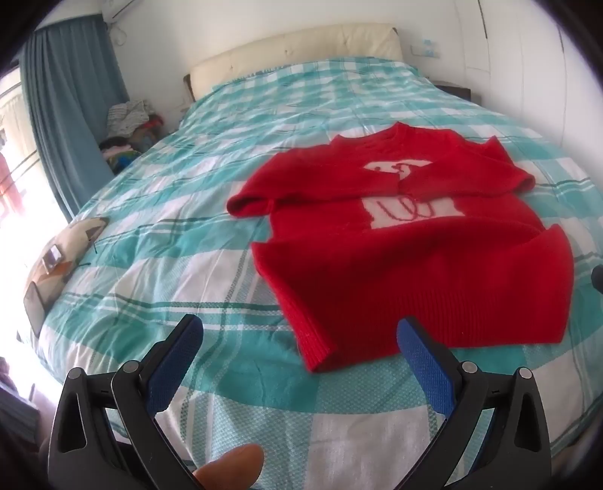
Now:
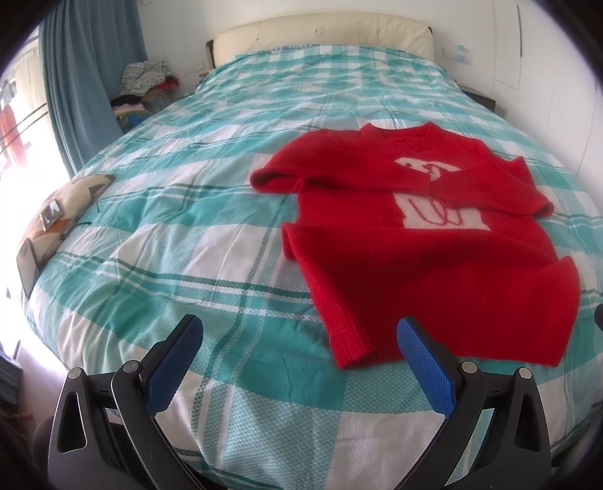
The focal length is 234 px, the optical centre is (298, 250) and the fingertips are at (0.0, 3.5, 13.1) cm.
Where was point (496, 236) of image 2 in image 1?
[471, 219]
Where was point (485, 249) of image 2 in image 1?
[460, 234]
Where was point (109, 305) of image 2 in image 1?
[109, 334]
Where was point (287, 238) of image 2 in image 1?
[257, 257]
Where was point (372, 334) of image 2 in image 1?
[338, 336]
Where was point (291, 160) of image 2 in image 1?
[262, 183]
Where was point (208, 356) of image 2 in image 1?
[192, 370]
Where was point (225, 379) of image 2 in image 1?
[206, 388]
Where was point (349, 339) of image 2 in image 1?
[314, 343]
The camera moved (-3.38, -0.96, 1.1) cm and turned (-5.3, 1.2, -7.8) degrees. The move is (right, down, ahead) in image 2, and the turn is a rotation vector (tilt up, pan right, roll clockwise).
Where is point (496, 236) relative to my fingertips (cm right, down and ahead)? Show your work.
In image 1: (471, 219)
Lens distortion: too large to triangulate
Depth by eye ≈ 16.9 cm
Right of the camera ≈ 19.7 cm
Down from the camera ≈ -1.5 cm
Offset = (right, down, depth) - fingertips = (19.7, -1.5, 16.9) - (0.0, 3.5, 13.1) = (19.7, -5.0, 3.8) cm
Between the fingers? no
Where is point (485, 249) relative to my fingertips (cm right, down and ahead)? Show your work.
In image 1: (460, 234)
Lens distortion: too large to triangulate
Depth by eye ≈ 16.7 cm
Right of the camera ≈ 17.6 cm
Down from the camera ≈ -0.2 cm
Offset = (right, down, depth) - fingertips = (17.6, -0.2, 16.7) - (0.0, 3.5, 13.1) = (17.6, -3.7, 3.6) cm
Between the fingers? no
